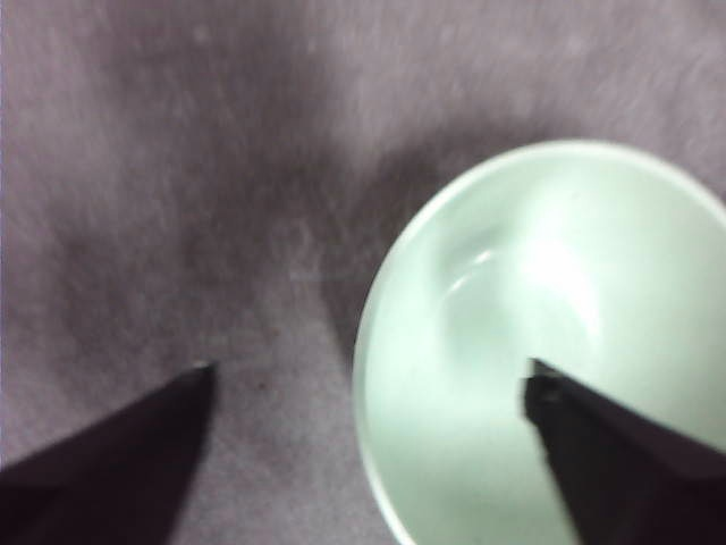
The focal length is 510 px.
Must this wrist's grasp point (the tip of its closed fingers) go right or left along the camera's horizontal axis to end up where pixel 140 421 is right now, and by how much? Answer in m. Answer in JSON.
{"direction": "left", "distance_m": 0.043}

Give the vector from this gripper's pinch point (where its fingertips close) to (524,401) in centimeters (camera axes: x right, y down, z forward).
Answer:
(4.0, 0.7, 0.2)

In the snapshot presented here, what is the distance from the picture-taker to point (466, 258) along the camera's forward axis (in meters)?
0.19

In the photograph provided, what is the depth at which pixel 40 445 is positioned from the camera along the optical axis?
0.554ft

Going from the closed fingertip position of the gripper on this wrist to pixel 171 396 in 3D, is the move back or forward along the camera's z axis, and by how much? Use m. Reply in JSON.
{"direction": "back", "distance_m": 0.025}

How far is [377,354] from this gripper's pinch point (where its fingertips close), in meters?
0.02

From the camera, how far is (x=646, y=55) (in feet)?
0.74

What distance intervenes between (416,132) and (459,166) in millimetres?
22

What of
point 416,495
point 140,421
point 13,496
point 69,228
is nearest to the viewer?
point 13,496

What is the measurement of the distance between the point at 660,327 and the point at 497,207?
0.08 m

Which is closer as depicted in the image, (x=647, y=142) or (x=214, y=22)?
(x=214, y=22)

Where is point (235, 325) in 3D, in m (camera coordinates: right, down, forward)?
(-0.049, 0.019, 0.184)

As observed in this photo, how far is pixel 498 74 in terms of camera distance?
212mm

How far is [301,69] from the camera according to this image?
196 mm

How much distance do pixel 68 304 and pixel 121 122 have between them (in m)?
0.07

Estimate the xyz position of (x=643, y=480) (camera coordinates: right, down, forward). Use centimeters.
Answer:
(4.5, 3.5, 8.6)

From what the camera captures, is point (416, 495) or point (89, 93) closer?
point (416, 495)

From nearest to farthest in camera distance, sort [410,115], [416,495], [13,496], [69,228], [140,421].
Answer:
[13,496]
[140,421]
[416,495]
[69,228]
[410,115]

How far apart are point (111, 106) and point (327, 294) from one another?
10.1 centimetres

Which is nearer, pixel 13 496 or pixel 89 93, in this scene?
pixel 13 496

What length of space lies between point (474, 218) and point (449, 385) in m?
0.06

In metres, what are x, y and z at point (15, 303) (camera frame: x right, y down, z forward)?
(-0.118, 0.010, 0.171)

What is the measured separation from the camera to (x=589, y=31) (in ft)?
0.73

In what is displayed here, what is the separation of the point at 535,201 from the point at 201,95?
0.12 metres

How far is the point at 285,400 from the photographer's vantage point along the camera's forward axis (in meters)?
0.18

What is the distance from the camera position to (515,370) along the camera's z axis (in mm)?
198

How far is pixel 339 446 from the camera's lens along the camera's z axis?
0.617 ft
